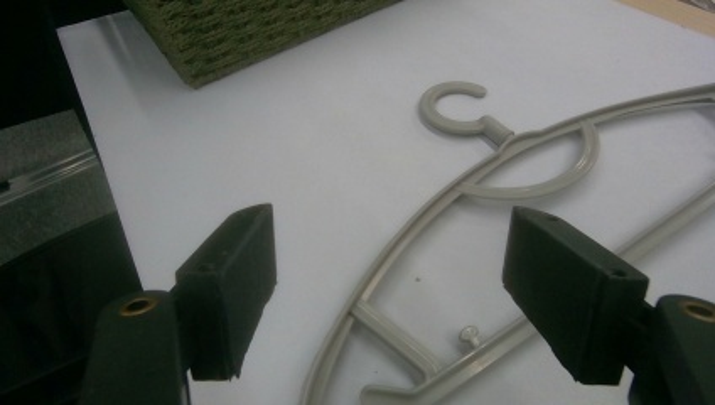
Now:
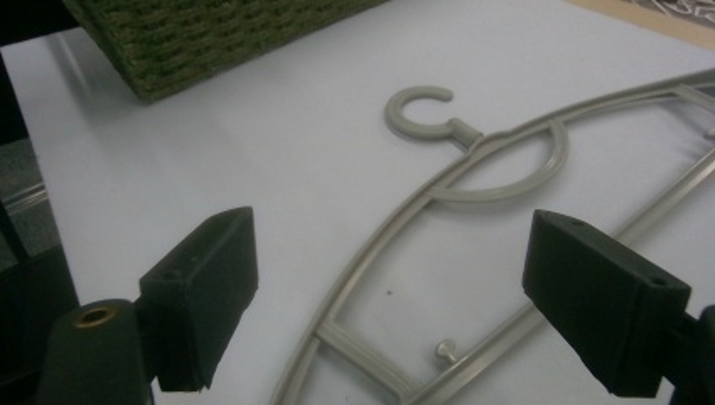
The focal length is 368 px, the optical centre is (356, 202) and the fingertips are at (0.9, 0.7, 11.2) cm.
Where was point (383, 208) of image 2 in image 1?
[414, 200]
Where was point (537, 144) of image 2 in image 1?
[567, 144]
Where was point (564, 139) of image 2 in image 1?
[594, 141]
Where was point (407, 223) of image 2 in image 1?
[437, 216]
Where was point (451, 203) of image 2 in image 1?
[479, 199]
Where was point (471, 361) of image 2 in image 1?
[491, 348]
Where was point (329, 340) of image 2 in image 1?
[363, 319]
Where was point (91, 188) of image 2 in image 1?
[143, 166]
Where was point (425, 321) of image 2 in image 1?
[451, 308]
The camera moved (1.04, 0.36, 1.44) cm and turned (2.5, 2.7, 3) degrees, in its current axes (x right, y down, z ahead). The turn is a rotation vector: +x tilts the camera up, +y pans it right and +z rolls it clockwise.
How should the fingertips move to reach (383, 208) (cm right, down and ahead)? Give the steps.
Match in image 1: (414, 200)
Lens distortion: small
With the camera's turn undone = (414, 200) rotated by (-2.5, -2.7, -3) degrees = (397, 213)
Shift in x = 397 − 383 = 14 px
Pixels from centre = 397 − 356 = 41 px
Depth = (focal length × move right − pixels from centre × move ahead) ÷ shift = (368 × 1.04 − 41 × 1.44) ÷ 14 = (382.72 − 59.04) ÷ 14 = 323.68 ÷ 14 = 23.1 cm
Right of the camera = (x − centre x) × depth ÷ focal length = (383 − 356) × 23.1 ÷ 368 = 1.7 cm
Down from the camera = (y − centre y) × depth ÷ focal length = (208 − 202) × 23.1 ÷ 368 = 0.4 cm
From the fingertips = (right, down, depth) − fingertips = (1.7, 0.4, 23.1) − (0.9, 0.7, 11.2) = (0.8, -0.3, 11.9) cm
If I closed now, would that point be between the fingertips? no
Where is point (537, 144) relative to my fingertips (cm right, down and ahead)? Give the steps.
Match in image 1: (567, 144)
Lens distortion: small
With the camera's turn undone = (567, 144) rotated by (-2.5, -2.7, -3) degrees = (541, 151)
Shift in y = 151 − 144 = 7 px, too small to triangulate
Depth by eye ≈ 25.5 cm
Right of the camera = (x − centre x) × depth ÷ focal length = (537 − 356) × 25.5 ÷ 368 = 12.5 cm
Down from the camera = (y − centre y) × depth ÷ focal length = (144 − 202) × 25.5 ÷ 368 = -4.0 cm
From the fingertips = (right, down, depth) − fingertips = (12.5, -4.0, 25.5) − (0.9, 0.7, 11.2) = (11.6, -4.7, 14.3) cm
If I closed now, would that point be between the fingertips? no
